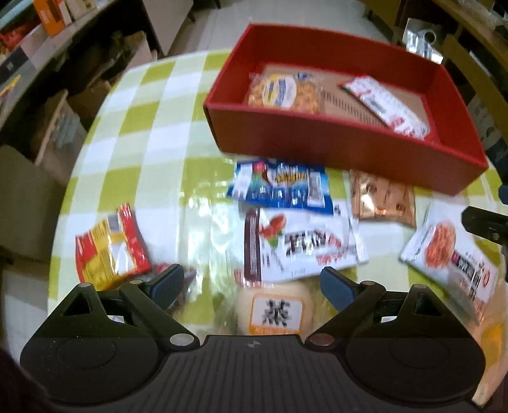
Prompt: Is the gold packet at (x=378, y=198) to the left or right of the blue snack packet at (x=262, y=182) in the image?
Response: right

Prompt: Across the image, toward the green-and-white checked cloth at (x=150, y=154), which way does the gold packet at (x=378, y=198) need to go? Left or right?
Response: left

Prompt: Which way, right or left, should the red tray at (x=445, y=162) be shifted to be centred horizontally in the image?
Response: left

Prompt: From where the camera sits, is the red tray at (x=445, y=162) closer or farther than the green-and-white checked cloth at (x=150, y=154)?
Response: closer

